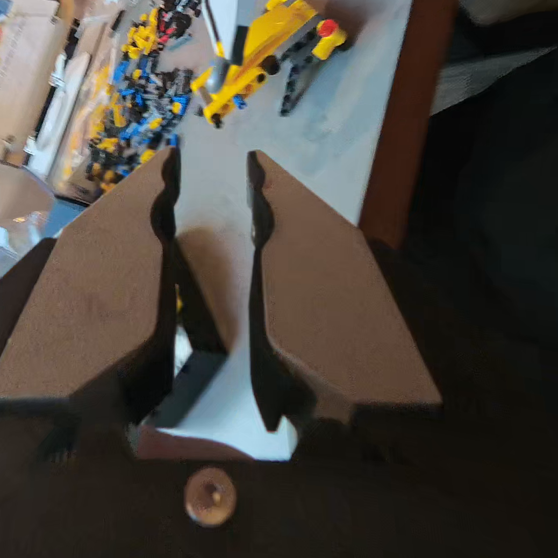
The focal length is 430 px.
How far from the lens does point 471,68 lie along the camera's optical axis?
912 millimetres

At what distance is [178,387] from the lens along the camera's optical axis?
0.22m

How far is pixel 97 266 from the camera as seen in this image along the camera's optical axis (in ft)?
0.27

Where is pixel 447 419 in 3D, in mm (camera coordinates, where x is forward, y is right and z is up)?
(71, 22, -18)

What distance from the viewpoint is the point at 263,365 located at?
7.8 centimetres

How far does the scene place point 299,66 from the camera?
208 millimetres

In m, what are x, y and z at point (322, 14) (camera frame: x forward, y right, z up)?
(0.222, 0.023, 0.148)

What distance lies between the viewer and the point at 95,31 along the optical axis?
0.63m

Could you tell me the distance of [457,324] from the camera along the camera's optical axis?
0.08 m

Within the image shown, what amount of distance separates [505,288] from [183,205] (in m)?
0.20

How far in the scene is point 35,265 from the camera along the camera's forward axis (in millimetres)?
81

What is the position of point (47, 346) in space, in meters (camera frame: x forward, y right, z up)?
(0.070, -0.039, -0.011)

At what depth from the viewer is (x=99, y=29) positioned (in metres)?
0.62
